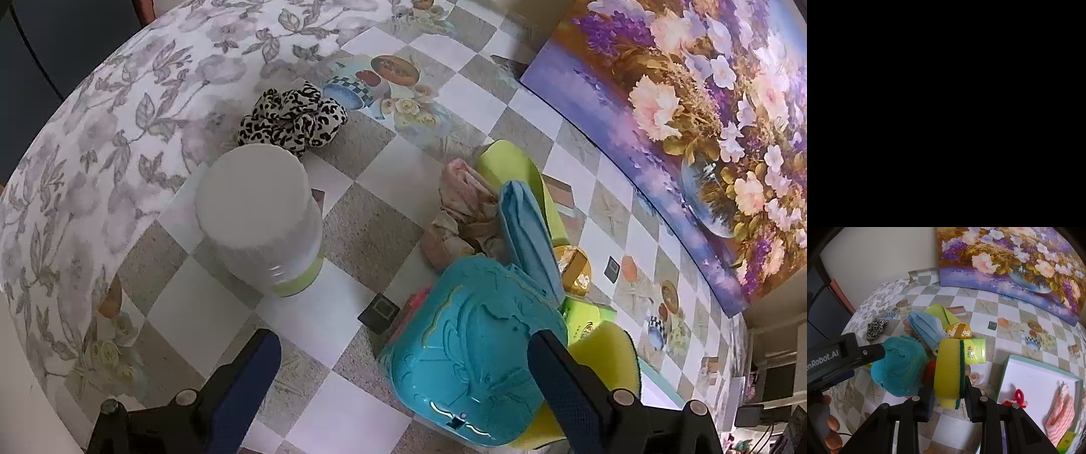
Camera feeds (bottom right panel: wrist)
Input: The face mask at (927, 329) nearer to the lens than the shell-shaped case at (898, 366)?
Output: No
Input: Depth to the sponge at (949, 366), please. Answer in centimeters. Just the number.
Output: 10.8
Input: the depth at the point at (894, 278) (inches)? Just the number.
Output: 18.1
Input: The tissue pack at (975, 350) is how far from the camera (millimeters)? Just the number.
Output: 183
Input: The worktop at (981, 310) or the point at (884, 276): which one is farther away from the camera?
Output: point at (884, 276)
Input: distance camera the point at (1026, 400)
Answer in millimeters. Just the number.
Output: 150
